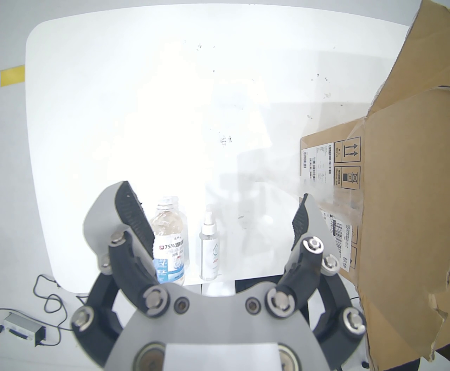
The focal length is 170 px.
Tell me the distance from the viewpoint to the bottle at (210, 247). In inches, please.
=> 13.1
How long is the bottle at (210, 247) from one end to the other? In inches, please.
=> 5.6
